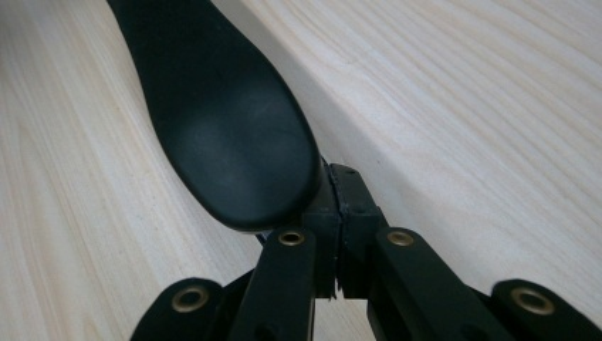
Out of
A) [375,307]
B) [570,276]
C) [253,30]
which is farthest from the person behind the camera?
[253,30]

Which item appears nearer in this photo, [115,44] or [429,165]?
[429,165]

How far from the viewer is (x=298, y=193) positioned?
0.087 m

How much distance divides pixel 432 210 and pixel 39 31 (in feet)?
1.027

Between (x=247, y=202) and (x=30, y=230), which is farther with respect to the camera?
(x=30, y=230)

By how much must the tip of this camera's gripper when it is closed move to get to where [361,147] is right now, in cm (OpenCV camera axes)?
(2.5, -1.9, 5.8)

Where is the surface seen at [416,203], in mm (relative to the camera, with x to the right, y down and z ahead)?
(59, 17, 156)

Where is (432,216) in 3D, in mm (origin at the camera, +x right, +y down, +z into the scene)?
(66, 23, 153)

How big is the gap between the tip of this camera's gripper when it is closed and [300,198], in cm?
2.7

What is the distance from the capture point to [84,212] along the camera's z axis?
0.610 ft

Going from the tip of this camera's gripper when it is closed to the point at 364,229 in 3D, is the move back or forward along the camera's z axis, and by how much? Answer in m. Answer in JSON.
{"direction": "back", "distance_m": 0.035}

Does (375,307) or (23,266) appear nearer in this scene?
(375,307)

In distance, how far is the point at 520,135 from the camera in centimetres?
15.9

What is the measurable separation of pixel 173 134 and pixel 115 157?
97mm

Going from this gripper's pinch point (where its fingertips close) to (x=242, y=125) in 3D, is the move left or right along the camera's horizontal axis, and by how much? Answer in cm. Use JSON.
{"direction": "left", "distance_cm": 2.9}

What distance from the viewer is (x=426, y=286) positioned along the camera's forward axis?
0.056 metres

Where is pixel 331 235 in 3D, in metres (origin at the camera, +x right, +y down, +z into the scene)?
(0.008, 0.017, 0.081)

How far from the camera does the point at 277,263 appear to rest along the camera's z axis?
0.063 m

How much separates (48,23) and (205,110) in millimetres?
218

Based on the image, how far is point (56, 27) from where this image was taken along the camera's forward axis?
0.240 meters

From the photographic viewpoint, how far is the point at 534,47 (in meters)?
0.173

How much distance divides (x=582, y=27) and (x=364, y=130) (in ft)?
0.442

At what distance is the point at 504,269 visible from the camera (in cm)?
14.1

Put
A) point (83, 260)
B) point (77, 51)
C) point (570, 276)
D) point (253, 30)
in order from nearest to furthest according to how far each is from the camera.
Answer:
1. point (570, 276)
2. point (83, 260)
3. point (253, 30)
4. point (77, 51)

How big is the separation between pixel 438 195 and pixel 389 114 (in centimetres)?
5.1

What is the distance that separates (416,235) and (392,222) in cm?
8.5

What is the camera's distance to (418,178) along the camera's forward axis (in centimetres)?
16.0
